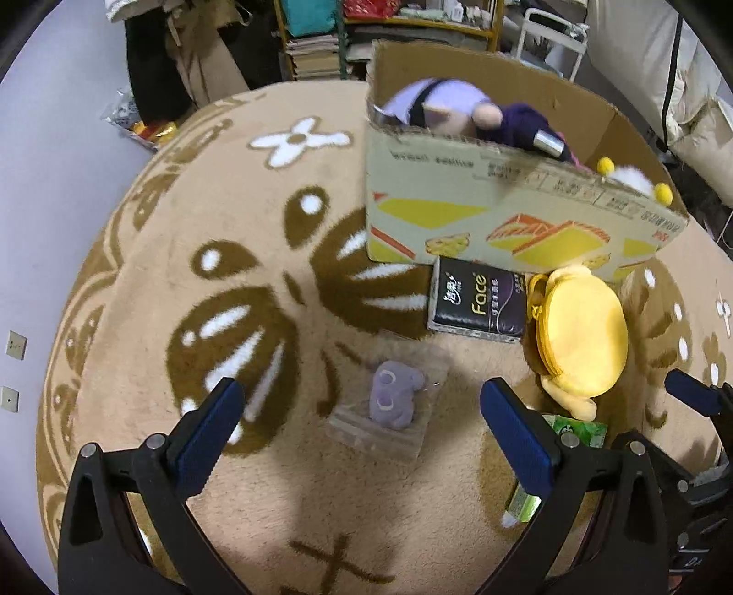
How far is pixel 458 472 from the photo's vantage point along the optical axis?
0.15 m

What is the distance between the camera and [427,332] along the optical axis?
0.18 meters

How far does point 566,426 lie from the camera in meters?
0.13

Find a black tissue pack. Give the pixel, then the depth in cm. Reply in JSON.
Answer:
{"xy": [479, 304], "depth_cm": 16.2}

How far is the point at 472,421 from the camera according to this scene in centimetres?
16.0

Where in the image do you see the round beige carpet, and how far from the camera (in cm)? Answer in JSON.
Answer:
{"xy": [206, 256], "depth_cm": 20.1}

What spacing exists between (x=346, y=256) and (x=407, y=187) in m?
0.09

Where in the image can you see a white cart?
(555, 32)

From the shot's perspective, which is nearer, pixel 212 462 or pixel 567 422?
pixel 212 462

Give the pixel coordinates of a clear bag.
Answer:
(393,401)

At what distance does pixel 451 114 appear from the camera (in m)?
0.10

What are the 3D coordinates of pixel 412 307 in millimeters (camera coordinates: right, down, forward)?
(34, 6, 189)

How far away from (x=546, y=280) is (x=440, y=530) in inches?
7.79

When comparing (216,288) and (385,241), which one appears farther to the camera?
(216,288)

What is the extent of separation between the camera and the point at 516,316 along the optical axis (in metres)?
0.16

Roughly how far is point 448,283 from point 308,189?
140 mm

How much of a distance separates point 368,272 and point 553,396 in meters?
0.16

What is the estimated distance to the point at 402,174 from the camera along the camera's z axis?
117mm

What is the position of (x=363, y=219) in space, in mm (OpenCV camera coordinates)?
(1, -62, 213)

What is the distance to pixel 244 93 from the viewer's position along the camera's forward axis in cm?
36.0

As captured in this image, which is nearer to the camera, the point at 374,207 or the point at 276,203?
the point at 374,207

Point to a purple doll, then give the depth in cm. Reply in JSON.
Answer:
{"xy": [435, 105], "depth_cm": 10.2}
